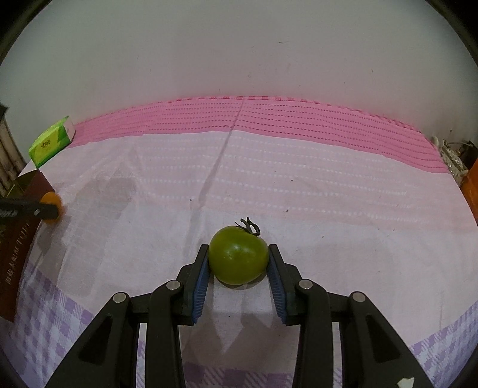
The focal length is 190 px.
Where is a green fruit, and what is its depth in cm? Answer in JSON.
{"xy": [238, 253], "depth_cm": 9.7}
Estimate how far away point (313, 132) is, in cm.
23.4
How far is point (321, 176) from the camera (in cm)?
17.5
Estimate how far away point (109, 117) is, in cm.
34.2
